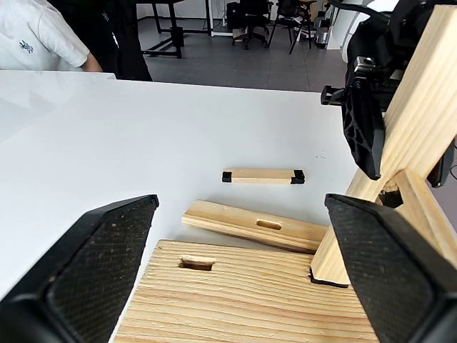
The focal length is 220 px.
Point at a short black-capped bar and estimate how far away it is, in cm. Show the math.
Pixel: (263, 176)
Edge pixels: (222, 174), (304, 177)
Apparent span = sqrt((304 - 222)^2 + (177 - 174)^2) = 82 px
Actual span ≈ 12.9 cm
Distance from the camera = focal length * actual span / apparent span = 220 * 12.9 / 82 = 34.6 cm
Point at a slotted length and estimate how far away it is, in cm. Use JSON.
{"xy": [257, 226], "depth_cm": 26.7}
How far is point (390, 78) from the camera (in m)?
0.154
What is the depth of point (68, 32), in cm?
76.3
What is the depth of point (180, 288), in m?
0.205
